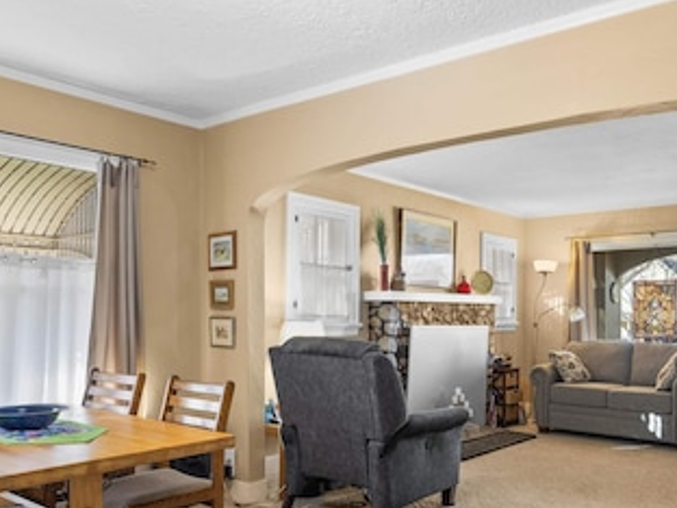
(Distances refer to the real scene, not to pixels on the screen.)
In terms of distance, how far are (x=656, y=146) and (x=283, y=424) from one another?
3.45 metres

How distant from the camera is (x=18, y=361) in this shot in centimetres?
389

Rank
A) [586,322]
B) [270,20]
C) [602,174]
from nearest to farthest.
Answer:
[270,20]
[602,174]
[586,322]

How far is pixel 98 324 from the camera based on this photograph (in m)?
4.10

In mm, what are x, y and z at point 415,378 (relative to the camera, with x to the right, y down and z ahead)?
(743, 1183, 6056)

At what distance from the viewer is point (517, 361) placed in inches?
313

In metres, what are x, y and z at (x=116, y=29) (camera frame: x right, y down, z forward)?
(-1.02, -1.04, 3.32)

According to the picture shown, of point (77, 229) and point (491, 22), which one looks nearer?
point (491, 22)

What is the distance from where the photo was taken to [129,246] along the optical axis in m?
4.25

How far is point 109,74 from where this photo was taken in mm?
3969

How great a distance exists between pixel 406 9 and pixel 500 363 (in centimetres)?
488

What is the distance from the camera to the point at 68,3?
3.07 m

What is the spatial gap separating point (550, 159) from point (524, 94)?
2441mm

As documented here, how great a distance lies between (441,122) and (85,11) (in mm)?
1695

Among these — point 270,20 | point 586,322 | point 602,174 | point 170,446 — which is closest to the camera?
point 170,446

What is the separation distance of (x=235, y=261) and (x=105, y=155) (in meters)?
1.01

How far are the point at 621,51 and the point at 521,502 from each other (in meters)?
2.83

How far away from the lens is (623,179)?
592cm

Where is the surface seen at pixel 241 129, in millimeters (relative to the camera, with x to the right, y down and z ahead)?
(-611, -810, 4520)

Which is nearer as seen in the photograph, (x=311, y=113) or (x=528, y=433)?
(x=311, y=113)

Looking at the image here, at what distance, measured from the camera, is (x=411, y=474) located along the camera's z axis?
371 cm

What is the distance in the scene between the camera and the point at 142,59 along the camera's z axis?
3708 millimetres

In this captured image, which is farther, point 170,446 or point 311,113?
point 311,113
